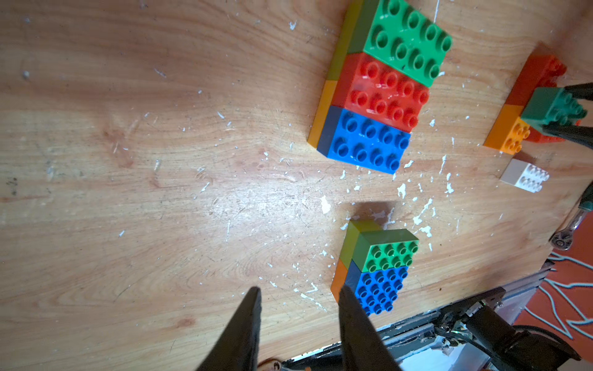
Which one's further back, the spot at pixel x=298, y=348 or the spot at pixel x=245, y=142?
The spot at pixel x=298, y=348 sits farther back.
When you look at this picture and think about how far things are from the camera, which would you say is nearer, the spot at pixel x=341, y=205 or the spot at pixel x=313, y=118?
The spot at pixel x=313, y=118, I think.
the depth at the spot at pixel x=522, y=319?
About 23.8 in.
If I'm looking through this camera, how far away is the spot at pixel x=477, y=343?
That's 16.6 in.
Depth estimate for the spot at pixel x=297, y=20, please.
5.5 in, roughly.
